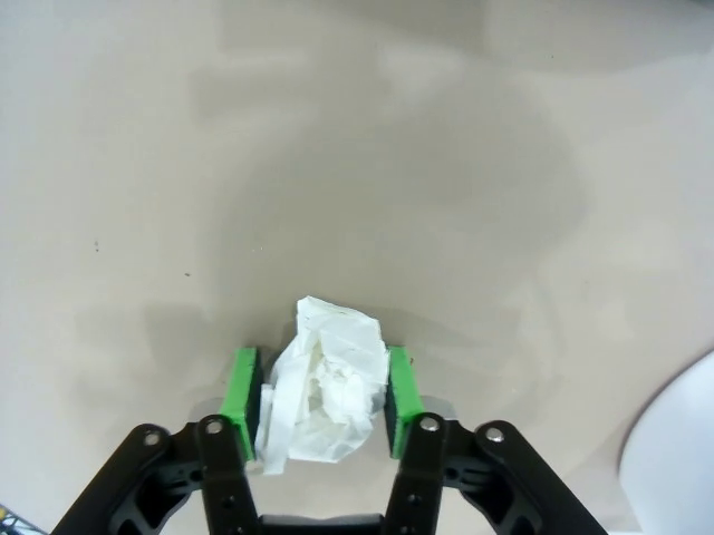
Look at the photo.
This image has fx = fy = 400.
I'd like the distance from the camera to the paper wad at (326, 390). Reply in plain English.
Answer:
Somewhere near 4.9 in.
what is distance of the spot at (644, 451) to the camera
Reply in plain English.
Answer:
The depth is 6.7 in.
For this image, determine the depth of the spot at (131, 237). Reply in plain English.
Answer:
It's roughly 4.9 in from the lens.
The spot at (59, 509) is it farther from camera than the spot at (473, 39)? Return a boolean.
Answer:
True
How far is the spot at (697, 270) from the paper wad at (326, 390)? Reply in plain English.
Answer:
I'd say 6.7 in.
